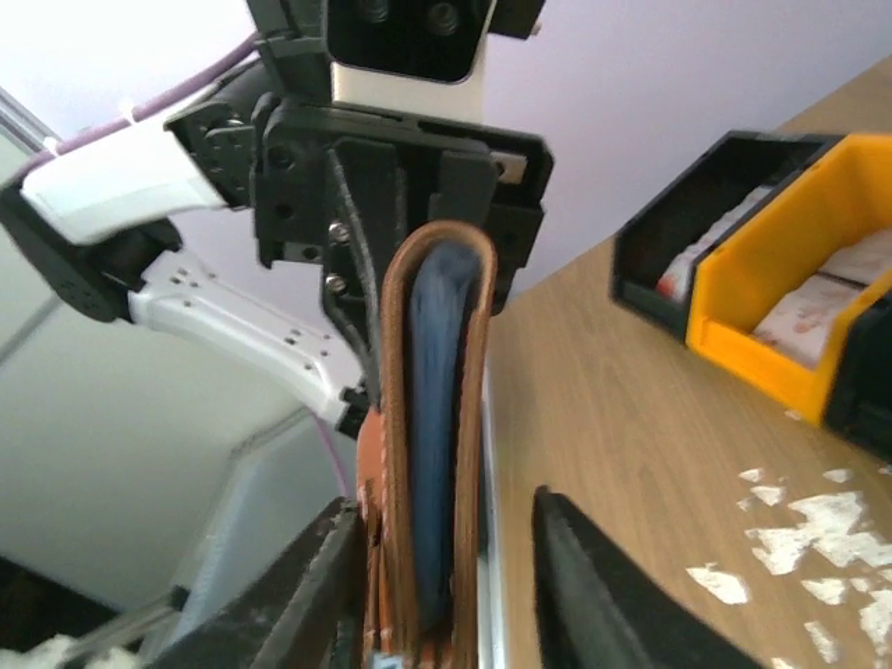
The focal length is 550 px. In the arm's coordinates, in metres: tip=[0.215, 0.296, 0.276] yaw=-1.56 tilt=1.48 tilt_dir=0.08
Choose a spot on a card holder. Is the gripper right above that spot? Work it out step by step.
Card holder: at (441, 647)
Spot straight below the gripper: below the image
Gap right in the image ≈ 0.000 m
Gap up in the image ≈ -0.022 m, after correcting for the viewing angle (in raw pixels, the point is above the landing spot)
Image right, in the arm's axes = (cos(yaw), sin(yaw)) = (cos(-1.56), sin(-1.56)) = (0.011, -1.000)
Image up, in the arm's axes = (-sin(yaw), cos(yaw)) = (1.000, 0.011)
Move = gap right * image right + gap up * image up = 0.000 * (0.011, -1.000) + (-0.022) * (1.000, 0.011) = (-0.022, 0.000) m
Goal = tip + move = (0.215, 0.296) + (-0.022, 0.000) = (0.193, 0.296) m
Length of the move = sqrt((-0.022)^2 + 0.000^2) = 0.022 m
Lined up (within 0.02 m)? 0.022 >= 0.02, so no
